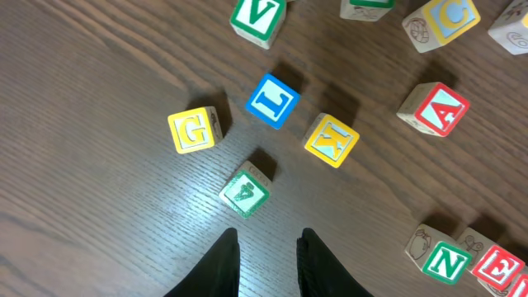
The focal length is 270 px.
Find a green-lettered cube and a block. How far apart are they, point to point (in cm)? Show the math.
Green-lettered cube: pixel (246, 190), depth: about 20.6 cm
Block: pixel (433, 110), depth: about 18.8 cm
Gap in the image plane: about 14.6 cm
Depth gap = 20.6 - 18.8 = 1.8 cm
Straight-line distance = sqrt(gap in the image plane^2 + depth gap^2) = sqrt(14.6^2 + 1.8^2) = 14.7 cm
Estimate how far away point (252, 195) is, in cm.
20.6
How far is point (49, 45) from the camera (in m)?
0.23
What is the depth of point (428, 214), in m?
0.23
